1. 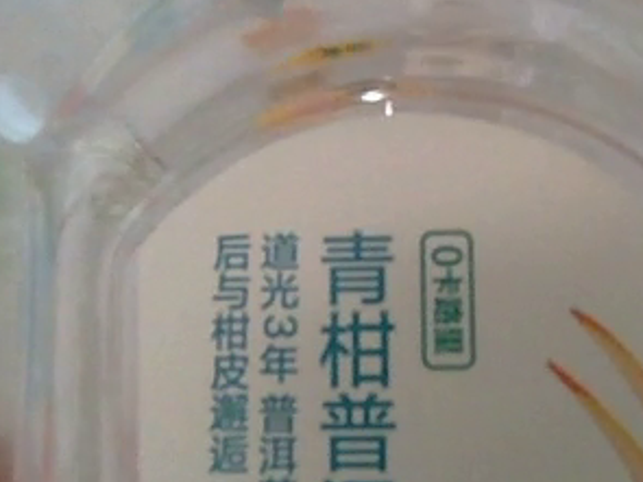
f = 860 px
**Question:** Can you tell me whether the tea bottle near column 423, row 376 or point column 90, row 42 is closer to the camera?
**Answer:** tea bottle near column 423, row 376

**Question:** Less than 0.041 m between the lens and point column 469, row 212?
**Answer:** no

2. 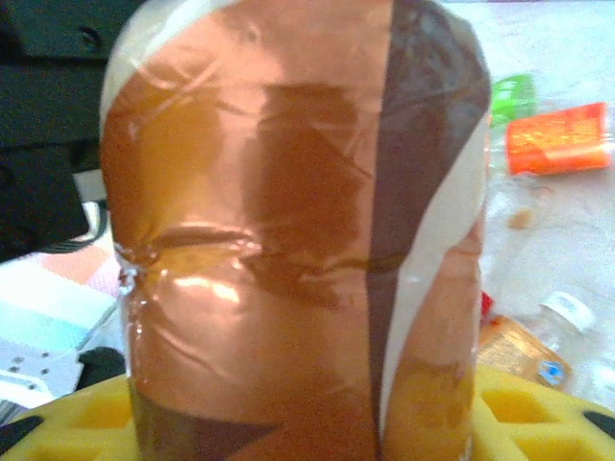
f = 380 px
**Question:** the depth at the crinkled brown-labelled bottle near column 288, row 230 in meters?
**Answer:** 0.049

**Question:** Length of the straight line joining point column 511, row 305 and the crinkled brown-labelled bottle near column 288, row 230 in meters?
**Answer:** 0.355

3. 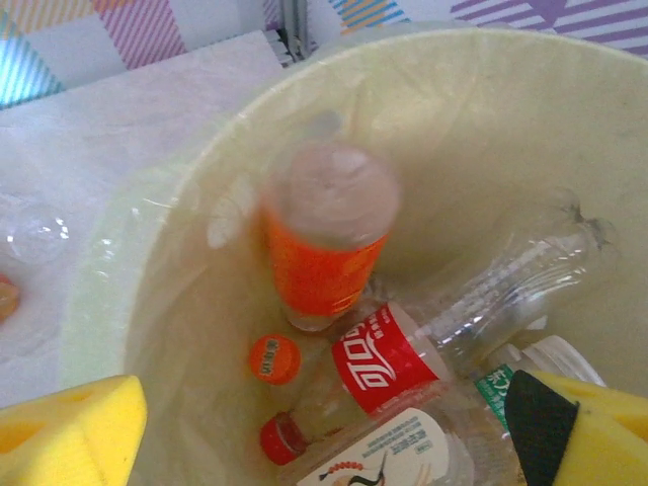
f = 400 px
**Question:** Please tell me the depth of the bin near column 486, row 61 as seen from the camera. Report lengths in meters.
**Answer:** 0.181

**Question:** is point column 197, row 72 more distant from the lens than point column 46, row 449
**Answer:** yes

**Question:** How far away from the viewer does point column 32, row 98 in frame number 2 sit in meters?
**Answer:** 0.091

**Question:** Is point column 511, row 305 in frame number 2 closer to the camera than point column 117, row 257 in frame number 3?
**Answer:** no

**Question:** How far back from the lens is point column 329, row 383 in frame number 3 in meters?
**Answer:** 0.255

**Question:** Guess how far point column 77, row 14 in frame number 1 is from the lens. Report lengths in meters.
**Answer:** 0.496

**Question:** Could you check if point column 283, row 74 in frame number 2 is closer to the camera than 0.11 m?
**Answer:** yes

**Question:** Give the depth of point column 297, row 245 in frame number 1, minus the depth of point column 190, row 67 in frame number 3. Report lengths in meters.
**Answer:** -0.497

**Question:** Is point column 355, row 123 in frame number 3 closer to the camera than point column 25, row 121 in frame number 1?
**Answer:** yes

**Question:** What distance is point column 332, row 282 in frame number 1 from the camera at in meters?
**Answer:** 0.061

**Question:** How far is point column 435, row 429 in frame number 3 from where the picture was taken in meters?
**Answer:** 0.179

